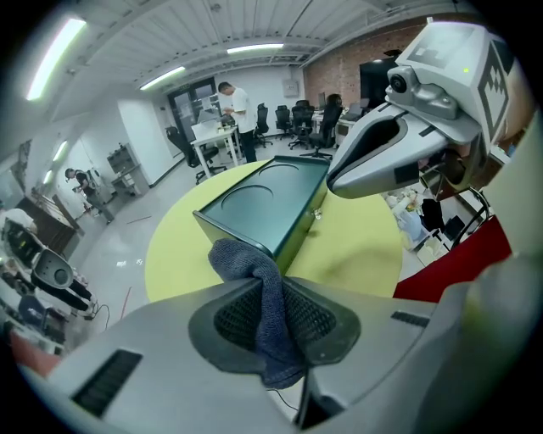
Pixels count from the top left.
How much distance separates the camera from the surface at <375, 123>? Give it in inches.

3.6 in.

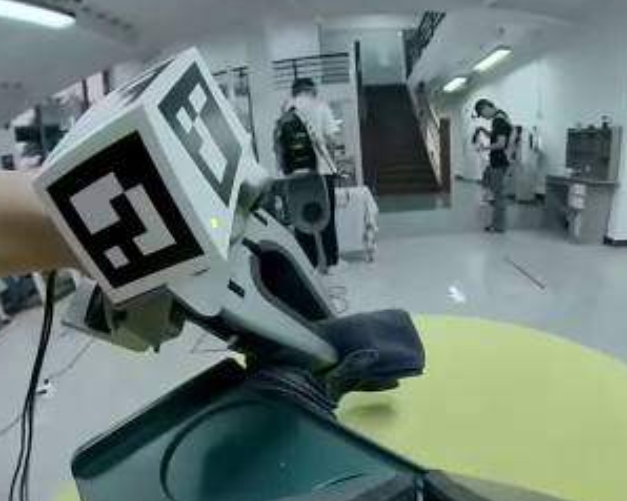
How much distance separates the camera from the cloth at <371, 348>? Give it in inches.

8.6 in.

